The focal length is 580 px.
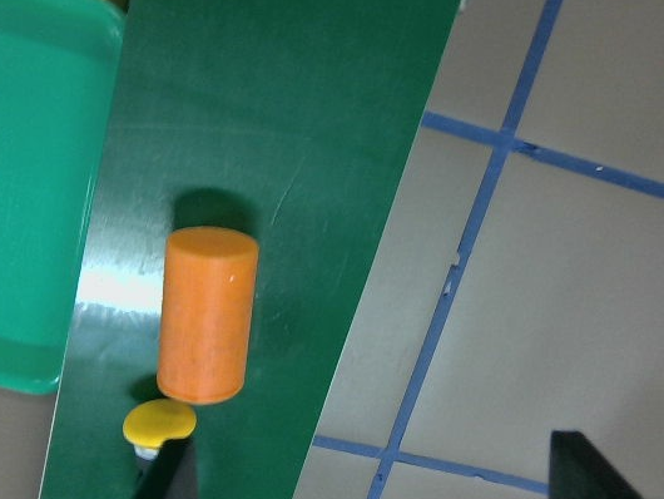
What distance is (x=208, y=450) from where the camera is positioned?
0.344 m

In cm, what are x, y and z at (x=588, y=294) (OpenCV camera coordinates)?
(18.3, 3.2, 41.8)

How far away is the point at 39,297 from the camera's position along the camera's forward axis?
15.03 inches

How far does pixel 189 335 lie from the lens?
0.932ft

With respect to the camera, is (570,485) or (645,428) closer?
(570,485)

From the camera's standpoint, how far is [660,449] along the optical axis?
469mm

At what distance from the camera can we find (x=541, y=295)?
0.414 meters

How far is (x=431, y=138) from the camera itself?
37.1 centimetres

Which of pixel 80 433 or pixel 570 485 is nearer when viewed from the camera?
pixel 570 485

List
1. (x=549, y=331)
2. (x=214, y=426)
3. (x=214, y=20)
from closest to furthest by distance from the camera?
(x=214, y=20)
(x=214, y=426)
(x=549, y=331)

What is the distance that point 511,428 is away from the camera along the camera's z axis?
0.449m

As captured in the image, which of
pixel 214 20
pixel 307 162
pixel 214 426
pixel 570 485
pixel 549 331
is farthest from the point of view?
pixel 549 331

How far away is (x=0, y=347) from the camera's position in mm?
385

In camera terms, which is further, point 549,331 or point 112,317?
point 549,331

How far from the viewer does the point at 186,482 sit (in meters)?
0.136

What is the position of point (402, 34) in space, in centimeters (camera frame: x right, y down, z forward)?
(3.4, -10.4, 28.0)

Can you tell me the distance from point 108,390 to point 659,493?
442 mm

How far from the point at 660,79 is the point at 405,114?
196mm

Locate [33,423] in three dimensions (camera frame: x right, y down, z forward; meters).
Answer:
(-0.214, 0.125, 0.416)

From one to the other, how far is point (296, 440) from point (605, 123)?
28.0 centimetres

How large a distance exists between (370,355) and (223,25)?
0.244 m

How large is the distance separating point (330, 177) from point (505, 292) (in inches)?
7.04

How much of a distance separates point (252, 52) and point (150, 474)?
0.210 meters
